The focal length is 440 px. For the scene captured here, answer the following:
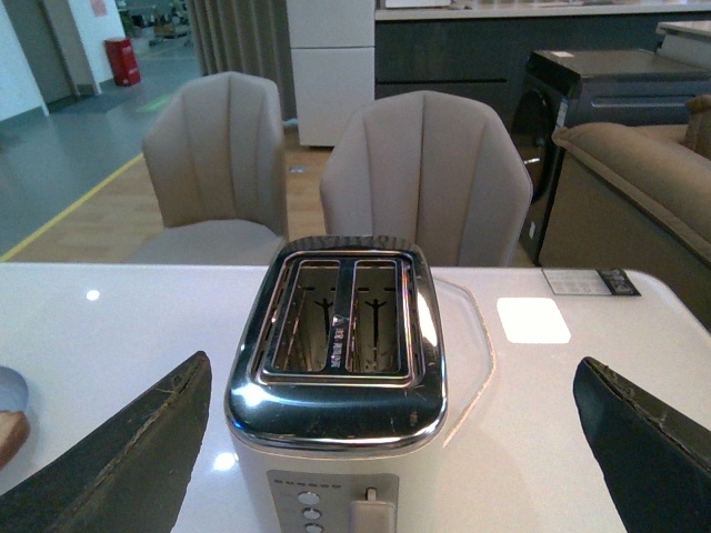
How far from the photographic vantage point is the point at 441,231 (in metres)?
1.153

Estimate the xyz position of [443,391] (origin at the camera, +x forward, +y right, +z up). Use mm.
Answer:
(295, 59, -80)

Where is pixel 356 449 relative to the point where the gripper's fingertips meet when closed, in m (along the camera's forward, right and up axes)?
(0.166, -0.008, -0.085)

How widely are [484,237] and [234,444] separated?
36.19 inches

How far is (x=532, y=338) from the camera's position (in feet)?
1.984

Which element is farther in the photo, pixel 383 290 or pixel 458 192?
pixel 458 192

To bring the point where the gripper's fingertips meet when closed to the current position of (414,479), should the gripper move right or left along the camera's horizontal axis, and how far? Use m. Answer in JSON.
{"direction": "right", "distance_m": 0.031}

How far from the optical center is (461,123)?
1063 mm

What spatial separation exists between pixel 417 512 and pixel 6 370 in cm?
56.1

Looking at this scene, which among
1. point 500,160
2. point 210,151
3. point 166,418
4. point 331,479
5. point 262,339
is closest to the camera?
point 166,418

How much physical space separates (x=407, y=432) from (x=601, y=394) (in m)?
0.195

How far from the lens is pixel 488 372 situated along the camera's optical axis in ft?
1.815

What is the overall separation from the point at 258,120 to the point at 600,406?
1395 mm

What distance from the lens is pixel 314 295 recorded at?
1.401 feet

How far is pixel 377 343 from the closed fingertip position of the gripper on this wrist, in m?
0.365

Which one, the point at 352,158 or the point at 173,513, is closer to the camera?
the point at 173,513

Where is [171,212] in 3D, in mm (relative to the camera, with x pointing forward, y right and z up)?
(1491, -623, 200)

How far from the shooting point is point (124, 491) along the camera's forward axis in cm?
6.9

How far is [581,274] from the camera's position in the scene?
28.54 inches

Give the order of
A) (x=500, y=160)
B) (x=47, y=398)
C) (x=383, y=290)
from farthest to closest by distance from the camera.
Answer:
(x=500, y=160) > (x=47, y=398) > (x=383, y=290)

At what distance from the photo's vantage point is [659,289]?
69.6cm

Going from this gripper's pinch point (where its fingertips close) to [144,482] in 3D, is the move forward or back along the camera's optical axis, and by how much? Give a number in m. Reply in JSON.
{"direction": "back", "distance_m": 0.027}

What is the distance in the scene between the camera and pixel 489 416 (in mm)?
502

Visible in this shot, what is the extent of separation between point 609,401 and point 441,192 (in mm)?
1064

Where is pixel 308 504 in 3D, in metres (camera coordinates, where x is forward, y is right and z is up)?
(0.297, -0.032, -0.158)

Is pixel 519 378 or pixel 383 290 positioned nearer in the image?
pixel 383 290
